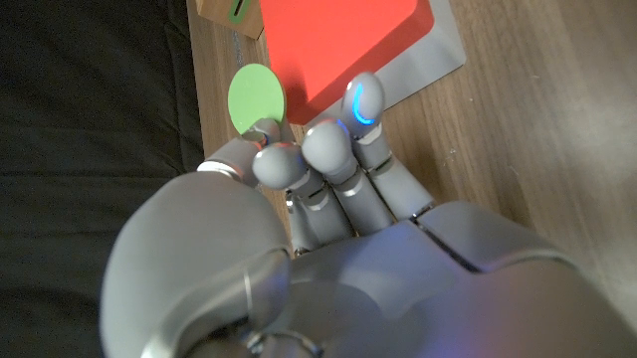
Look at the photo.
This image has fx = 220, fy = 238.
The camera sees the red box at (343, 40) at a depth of 13 cm.
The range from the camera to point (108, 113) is 50 cm.
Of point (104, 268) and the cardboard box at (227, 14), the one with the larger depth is point (104, 268).
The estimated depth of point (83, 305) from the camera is 42 cm.
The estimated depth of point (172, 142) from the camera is 56 cm.
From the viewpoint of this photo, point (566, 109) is 12 cm away.
